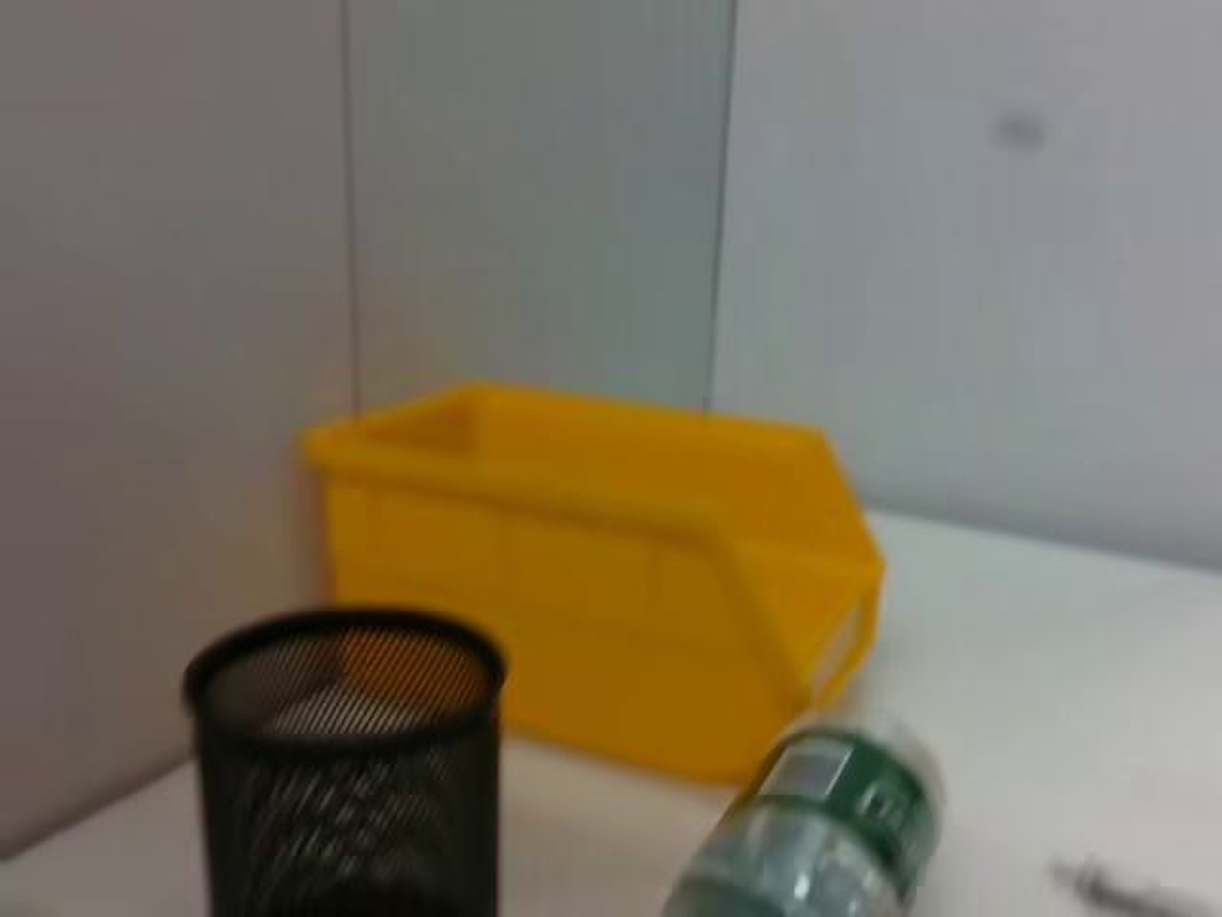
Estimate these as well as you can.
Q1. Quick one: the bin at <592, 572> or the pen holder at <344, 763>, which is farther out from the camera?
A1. The bin

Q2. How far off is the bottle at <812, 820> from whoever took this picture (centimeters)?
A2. Around 32.7 cm

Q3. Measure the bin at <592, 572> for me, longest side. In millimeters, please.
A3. Around 243 mm

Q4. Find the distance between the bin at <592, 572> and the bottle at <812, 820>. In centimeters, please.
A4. Around 14.0 cm

